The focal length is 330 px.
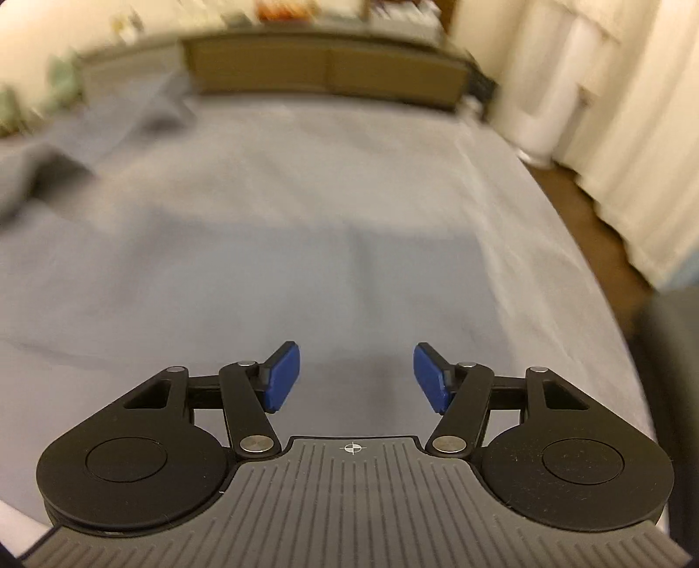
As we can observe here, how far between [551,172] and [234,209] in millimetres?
1746

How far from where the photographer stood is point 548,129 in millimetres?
1254

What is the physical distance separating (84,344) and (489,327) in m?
0.33

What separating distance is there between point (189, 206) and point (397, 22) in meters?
1.17

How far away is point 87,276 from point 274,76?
46.73 inches

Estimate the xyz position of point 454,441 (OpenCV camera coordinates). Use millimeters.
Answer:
(20, 33, 60)

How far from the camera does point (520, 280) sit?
28.2cm

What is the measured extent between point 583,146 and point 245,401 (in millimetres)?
1835

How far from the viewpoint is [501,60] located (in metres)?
1.32

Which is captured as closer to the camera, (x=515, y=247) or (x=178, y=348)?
(x=178, y=348)

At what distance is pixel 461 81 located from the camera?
1.12 metres

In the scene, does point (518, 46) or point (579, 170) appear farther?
point (579, 170)

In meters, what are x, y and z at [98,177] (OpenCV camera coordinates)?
(-0.325, -0.135, 0.298)

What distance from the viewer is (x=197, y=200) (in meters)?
0.29

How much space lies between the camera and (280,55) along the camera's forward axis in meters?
1.00

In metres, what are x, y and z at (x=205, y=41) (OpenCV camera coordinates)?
(-0.594, -0.959, 0.910)

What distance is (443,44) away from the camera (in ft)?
3.66

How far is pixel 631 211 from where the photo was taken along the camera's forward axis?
1.09 metres

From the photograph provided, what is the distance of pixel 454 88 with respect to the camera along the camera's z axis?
1.15m

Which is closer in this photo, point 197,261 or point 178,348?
point 178,348

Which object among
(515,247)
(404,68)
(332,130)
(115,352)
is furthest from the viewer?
(404,68)

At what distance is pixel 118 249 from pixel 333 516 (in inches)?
11.85

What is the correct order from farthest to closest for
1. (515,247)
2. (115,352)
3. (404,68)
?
(404,68), (515,247), (115,352)
